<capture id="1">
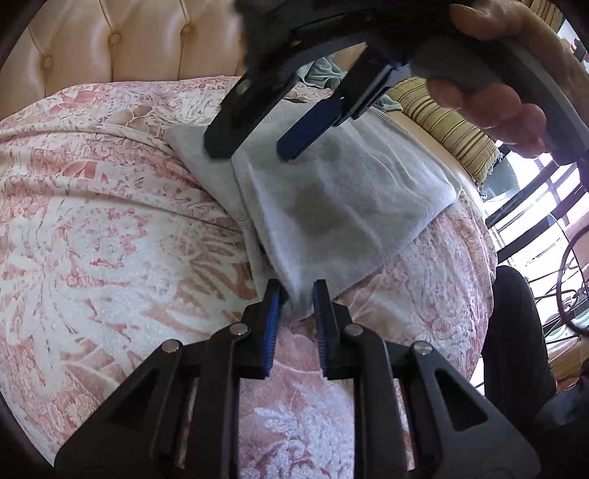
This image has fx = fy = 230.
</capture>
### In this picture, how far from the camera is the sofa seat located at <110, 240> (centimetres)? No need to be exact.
10 centimeters

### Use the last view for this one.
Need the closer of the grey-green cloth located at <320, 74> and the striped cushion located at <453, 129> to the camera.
The grey-green cloth

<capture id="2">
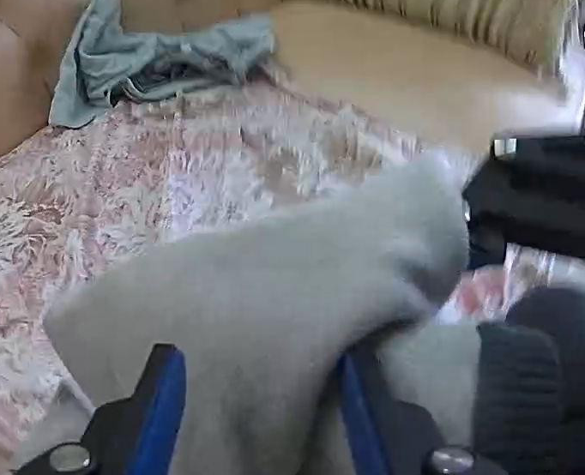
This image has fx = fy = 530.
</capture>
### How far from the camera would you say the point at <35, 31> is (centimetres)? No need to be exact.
60 centimeters

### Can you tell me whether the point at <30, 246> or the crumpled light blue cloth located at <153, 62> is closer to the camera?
The point at <30, 246>

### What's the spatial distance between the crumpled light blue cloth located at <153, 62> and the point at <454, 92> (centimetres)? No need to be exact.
43 centimeters

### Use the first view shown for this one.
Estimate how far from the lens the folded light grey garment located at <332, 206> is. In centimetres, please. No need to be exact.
17 centimeters

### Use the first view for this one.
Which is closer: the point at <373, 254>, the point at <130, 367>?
The point at <130, 367>

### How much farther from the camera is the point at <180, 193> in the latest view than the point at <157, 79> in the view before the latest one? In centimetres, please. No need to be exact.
33 centimeters

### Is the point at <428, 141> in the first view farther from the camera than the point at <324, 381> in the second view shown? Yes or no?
Yes

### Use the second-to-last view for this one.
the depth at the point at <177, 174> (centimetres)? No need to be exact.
16 centimeters

